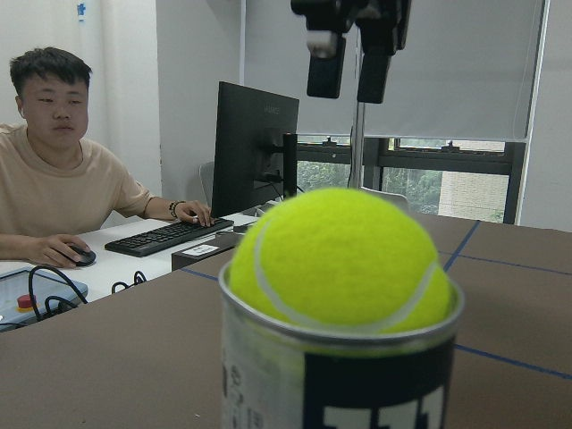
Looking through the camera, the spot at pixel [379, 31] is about 371 mm away.
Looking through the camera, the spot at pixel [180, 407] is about 383 mm away.
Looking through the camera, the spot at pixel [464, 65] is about 2105 mm away.
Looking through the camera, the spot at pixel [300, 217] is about 114 mm away.
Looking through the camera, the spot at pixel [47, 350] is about 470 mm away.
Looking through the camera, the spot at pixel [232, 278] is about 120 mm away.
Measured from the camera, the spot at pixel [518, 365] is 468 mm away.
